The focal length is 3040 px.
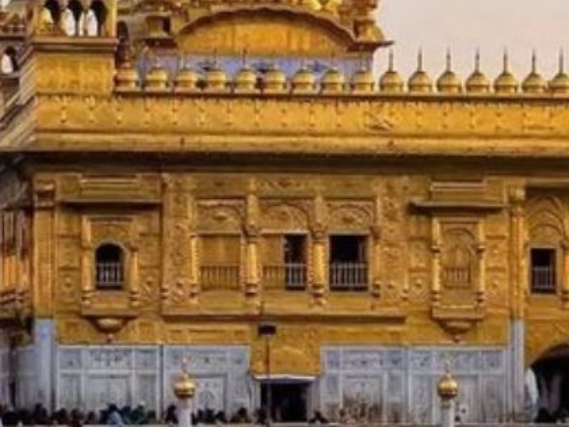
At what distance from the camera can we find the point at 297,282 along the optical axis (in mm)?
45393

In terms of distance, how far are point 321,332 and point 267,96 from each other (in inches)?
142

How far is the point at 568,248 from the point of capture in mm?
46500

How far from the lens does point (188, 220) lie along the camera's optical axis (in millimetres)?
44951

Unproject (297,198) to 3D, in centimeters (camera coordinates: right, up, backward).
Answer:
(19, 22, -4528)

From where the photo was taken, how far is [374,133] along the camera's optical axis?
45501 millimetres

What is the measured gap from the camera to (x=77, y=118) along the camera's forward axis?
44720 millimetres

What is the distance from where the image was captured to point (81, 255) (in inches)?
1758

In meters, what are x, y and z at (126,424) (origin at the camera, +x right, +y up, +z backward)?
(-2.20, -2.94, -42.33)

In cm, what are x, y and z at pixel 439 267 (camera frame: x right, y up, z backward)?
(232, -81, -4571)

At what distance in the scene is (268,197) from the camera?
45207 millimetres

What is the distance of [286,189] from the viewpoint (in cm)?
4521

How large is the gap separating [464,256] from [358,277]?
65.3 inches

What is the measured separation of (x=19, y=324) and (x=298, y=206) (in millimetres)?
4610

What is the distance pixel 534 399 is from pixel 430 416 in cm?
556

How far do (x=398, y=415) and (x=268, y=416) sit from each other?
87.7 inches

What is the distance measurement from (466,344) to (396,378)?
3.90 ft

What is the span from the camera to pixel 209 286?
45129 millimetres
